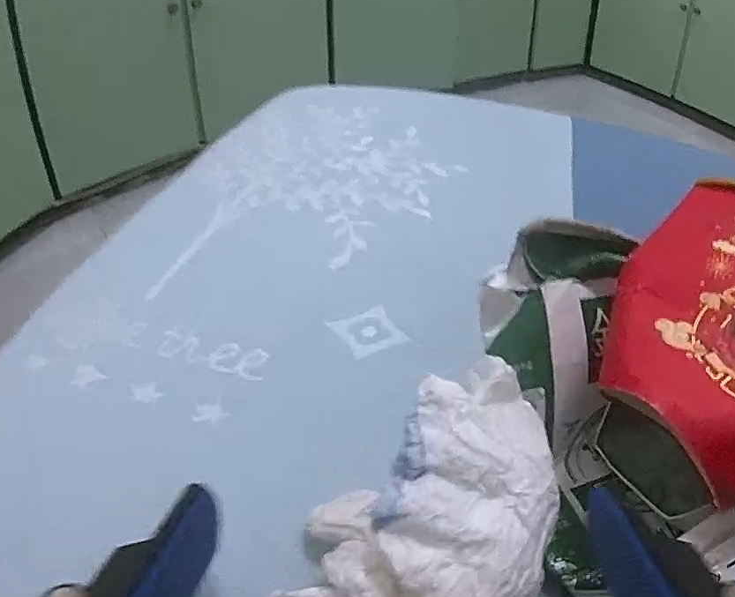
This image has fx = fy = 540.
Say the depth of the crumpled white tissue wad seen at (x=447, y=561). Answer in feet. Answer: approximately 0.3 feet
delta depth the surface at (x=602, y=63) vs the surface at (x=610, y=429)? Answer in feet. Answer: approximately 6.5 feet
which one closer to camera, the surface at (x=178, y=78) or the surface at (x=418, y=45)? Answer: the surface at (x=178, y=78)
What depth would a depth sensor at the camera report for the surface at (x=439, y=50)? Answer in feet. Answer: approximately 5.6 feet
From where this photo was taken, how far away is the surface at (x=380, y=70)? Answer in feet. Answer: approximately 5.3 feet
